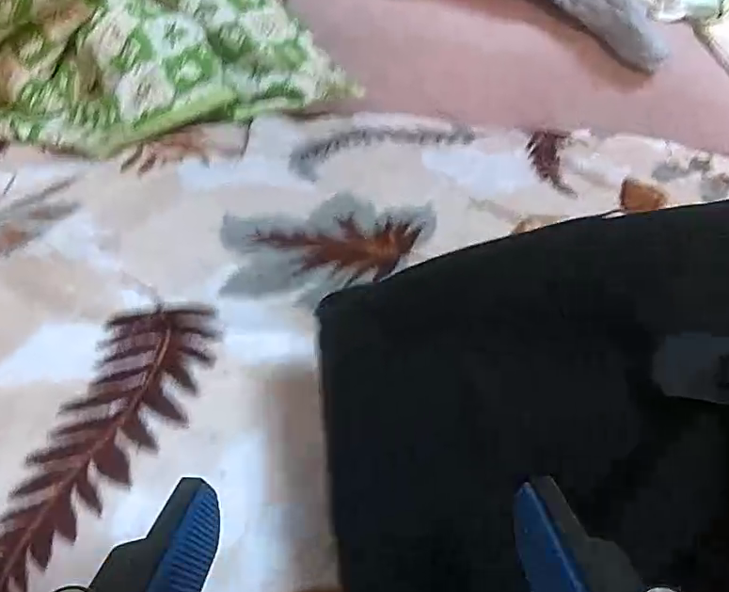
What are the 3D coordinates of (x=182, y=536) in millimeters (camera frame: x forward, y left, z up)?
(94, 33, -43)

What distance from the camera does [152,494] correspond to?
210mm

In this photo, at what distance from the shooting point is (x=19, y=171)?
411 mm

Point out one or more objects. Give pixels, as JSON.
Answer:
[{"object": "folded black fabric pants", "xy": [544, 433]}]

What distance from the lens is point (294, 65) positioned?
19.98 inches

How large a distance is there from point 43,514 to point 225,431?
8.7 centimetres

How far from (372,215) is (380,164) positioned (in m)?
0.086

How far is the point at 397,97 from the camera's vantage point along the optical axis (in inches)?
24.56

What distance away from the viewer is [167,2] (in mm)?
468

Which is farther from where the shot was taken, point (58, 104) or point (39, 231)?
point (58, 104)

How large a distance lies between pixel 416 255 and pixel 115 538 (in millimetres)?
255

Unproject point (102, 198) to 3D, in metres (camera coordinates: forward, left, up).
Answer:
(0.373, 0.183, 0.070)

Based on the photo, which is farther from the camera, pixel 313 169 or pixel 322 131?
pixel 322 131

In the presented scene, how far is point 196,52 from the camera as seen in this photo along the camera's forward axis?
462 mm

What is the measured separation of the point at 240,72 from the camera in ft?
1.664

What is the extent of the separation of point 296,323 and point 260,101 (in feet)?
0.973

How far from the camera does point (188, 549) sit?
9.6 cm
